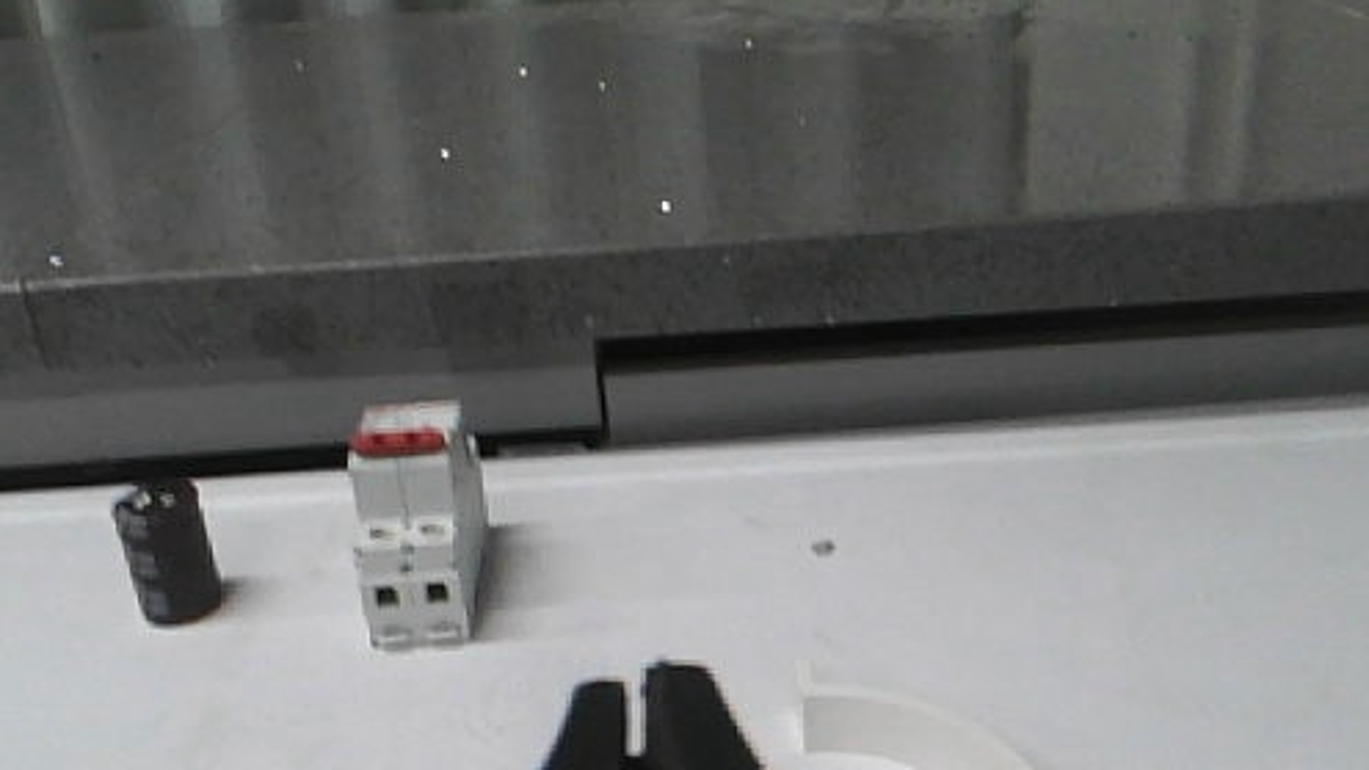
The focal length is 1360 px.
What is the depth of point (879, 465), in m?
0.57
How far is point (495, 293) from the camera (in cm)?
55.0
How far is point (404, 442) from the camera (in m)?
0.46
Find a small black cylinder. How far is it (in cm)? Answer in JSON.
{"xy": [158, 520], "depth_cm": 48.5}
